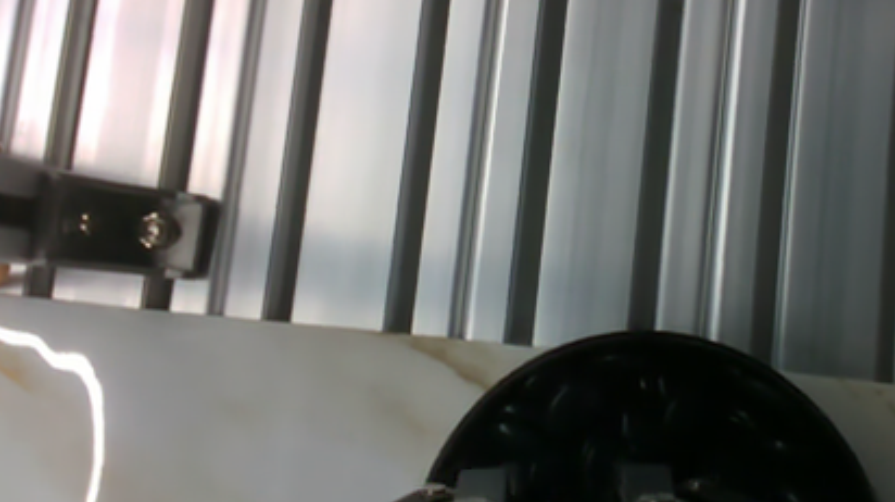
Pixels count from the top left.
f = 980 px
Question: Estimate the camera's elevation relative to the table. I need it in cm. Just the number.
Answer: 32.1

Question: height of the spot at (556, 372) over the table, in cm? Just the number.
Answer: 4.3

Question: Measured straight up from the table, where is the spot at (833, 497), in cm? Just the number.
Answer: 4.2

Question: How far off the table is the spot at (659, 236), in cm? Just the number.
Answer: 0.0

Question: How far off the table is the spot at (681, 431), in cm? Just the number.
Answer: 3.8

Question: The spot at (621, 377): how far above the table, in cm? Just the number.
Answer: 4.0

